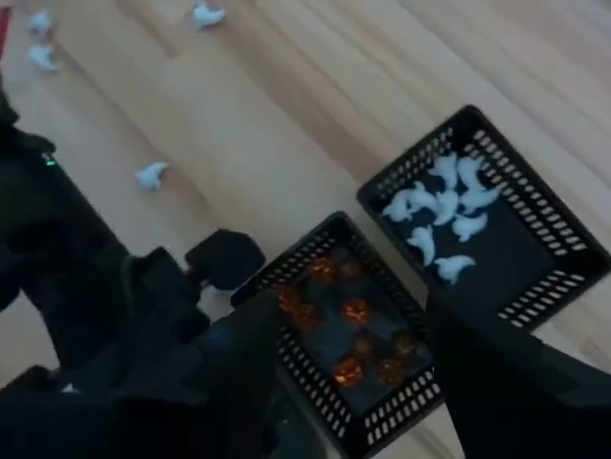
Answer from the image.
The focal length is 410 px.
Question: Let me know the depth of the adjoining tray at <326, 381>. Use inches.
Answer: ~13.6 in

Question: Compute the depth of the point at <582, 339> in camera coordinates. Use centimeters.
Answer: ~32.1 cm

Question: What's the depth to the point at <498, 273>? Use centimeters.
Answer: ~33.4 cm

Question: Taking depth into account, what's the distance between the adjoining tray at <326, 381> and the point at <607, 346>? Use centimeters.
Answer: ~22.5 cm

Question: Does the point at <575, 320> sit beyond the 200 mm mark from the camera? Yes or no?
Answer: yes

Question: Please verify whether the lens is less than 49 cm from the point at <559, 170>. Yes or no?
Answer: yes

